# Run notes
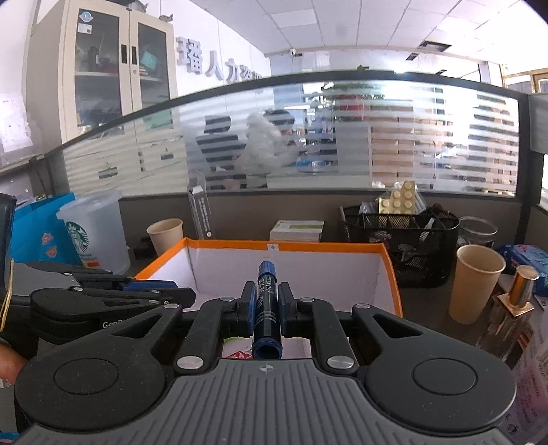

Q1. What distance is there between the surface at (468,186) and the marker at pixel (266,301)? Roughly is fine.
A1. roughly 19 inches

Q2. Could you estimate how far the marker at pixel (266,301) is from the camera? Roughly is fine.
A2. roughly 4 inches

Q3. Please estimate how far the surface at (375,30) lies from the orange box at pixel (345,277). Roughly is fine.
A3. roughly 169 inches

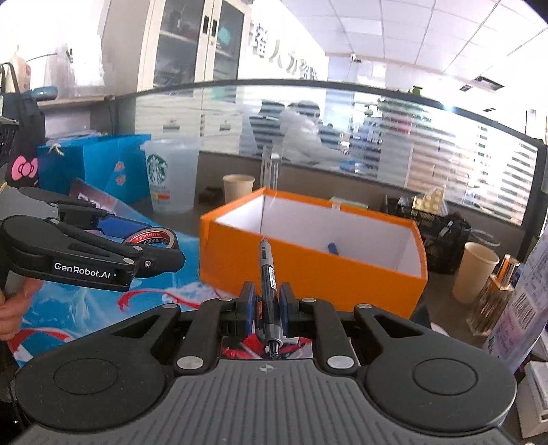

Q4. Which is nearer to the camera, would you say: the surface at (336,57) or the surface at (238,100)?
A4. the surface at (238,100)

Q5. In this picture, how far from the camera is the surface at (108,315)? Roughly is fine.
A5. roughly 11 inches

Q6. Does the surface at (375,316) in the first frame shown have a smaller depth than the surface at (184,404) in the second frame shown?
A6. no

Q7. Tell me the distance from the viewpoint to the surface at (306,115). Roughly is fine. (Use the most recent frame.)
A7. roughly 23 inches

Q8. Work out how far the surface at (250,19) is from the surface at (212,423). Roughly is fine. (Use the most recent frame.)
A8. roughly 75 inches

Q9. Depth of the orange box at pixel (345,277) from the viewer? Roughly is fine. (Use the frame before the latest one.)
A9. roughly 13 inches

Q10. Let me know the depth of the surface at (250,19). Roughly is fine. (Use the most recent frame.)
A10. roughly 51 inches

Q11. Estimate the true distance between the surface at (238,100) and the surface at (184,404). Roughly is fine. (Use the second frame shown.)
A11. roughly 28 inches

